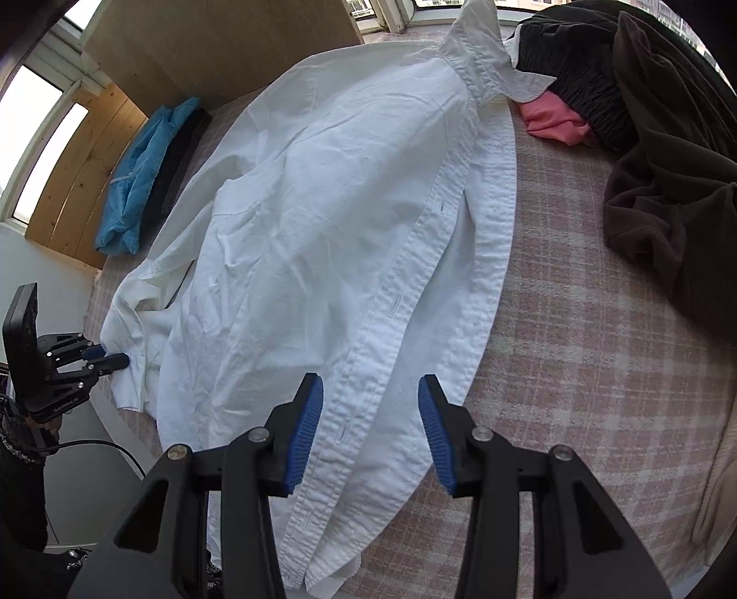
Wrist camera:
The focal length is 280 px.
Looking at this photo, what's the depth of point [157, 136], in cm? around 28.2 cm
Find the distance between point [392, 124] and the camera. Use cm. around 15.6 cm
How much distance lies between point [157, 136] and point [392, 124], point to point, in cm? around 39.1 cm
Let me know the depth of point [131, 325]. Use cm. around 25.0 cm
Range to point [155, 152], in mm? around 287 mm
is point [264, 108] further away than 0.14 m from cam yep
